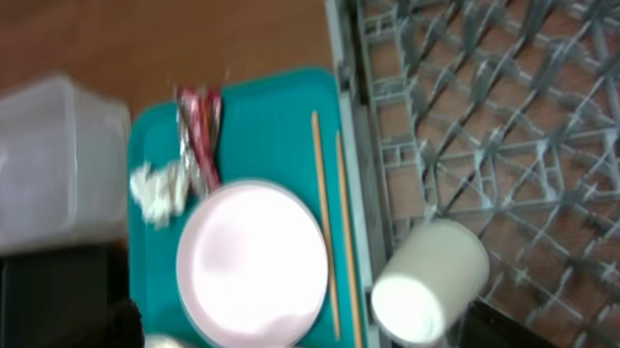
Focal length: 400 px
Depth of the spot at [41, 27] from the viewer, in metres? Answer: About 0.656 m.
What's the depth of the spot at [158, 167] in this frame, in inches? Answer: About 20.4 in.
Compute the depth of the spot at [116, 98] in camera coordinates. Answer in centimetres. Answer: About 56.9 cm.
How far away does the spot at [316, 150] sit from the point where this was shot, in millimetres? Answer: About 442 mm.
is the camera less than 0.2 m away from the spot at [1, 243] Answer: No.
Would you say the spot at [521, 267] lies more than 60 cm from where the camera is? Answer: No.
